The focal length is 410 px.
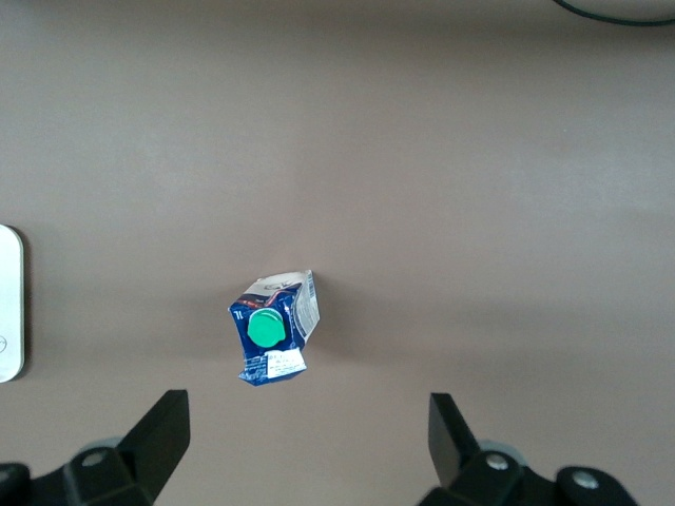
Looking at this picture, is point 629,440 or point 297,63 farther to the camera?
point 629,440

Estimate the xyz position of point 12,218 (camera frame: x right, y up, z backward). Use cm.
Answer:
(-44.6, 4.9, -54.9)

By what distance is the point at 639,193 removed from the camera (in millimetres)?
537

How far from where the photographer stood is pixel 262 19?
52.4 centimetres

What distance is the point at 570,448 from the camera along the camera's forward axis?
56.8 centimetres

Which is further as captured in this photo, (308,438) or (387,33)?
(308,438)

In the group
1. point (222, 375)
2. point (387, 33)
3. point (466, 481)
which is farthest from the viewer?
point (222, 375)

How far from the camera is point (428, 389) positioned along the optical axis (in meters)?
0.563

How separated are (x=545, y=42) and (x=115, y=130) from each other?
0.575 metres

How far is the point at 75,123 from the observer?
538 mm

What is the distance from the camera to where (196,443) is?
57.4 centimetres

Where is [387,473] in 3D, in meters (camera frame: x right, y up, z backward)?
(0.067, -0.311, -0.574)

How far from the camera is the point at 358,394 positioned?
0.565 metres

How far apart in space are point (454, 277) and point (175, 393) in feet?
1.502

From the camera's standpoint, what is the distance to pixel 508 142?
1.751 ft

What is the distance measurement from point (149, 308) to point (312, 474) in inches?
12.90

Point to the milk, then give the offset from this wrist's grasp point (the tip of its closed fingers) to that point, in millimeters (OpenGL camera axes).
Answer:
[275,329], offset (-44, -4, -185)

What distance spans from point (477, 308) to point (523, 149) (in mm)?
220
